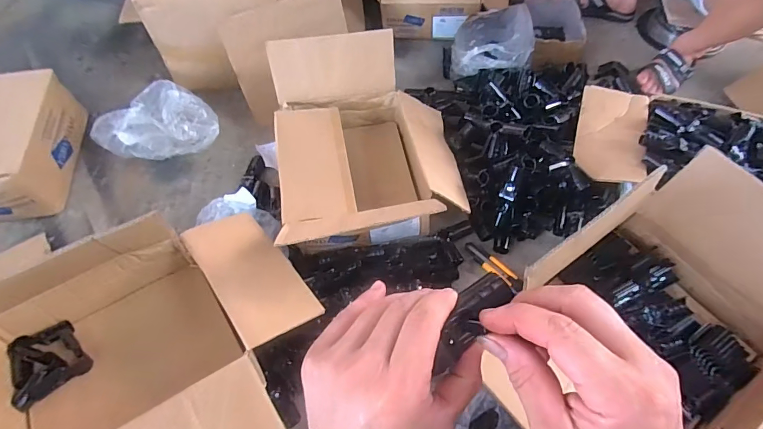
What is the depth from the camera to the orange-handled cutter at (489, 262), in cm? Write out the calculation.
Edges: (464, 246), (521, 285)
True size across the view: about 13.8 cm
Size in the image = sqrt((521 - 464)^2 + (285 - 246)^2) = 69 px
Focal length: about 420 px
Depth = focal length * true size / size in the image = 420 * 13.8 / 69 = 84.0 cm
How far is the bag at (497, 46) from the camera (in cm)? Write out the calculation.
Edges: (451, 50), (534, 35)
True size across the view: about 22.0 cm
Size in the image = sqrt((534 - 451)^2 + (50 - 35)^2) = 84 px
Depth = focal length * true size / size in the image = 420 * 22.0 / 84 = 110.0 cm
